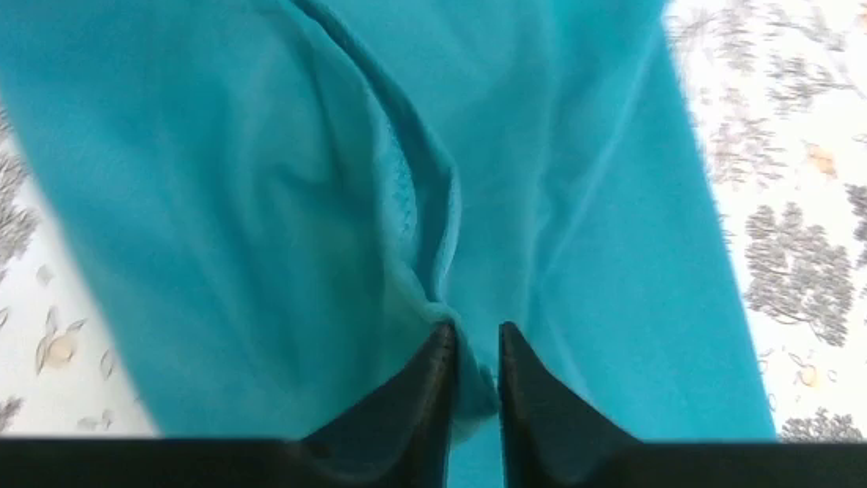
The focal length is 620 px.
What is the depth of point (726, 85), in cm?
26.5
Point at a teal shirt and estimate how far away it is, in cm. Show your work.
Pixel: (365, 147)
Opposite edges: (93, 291), (711, 204)
Span in pixels = √((711 − 93)² + (291 − 204)²) = 624 px
Actual span ≈ 22.4 cm
Depth = focal length × actual span ÷ span in pixels = 620 × 22.4 ÷ 624 = 22.3 cm
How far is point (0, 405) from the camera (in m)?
0.188
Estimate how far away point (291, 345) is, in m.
0.202
